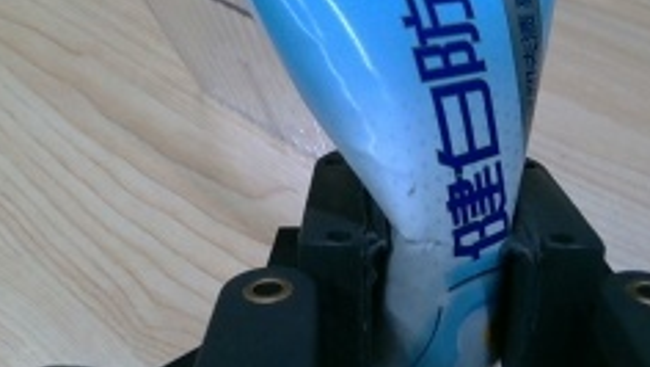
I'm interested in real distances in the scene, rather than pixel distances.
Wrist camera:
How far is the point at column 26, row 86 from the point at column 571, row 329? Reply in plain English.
I'd say 28.9 cm.
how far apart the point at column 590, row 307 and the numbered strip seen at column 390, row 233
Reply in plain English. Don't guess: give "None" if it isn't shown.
None
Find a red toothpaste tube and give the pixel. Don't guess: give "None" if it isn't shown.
None
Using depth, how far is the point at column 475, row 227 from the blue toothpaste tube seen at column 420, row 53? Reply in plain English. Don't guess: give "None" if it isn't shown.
2.4 cm or so.
